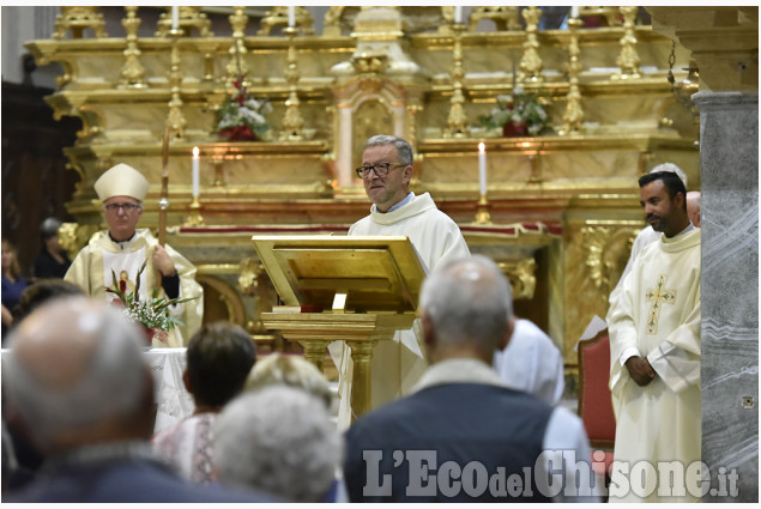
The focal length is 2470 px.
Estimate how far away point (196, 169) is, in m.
15.54
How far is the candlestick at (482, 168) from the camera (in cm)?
1588.5
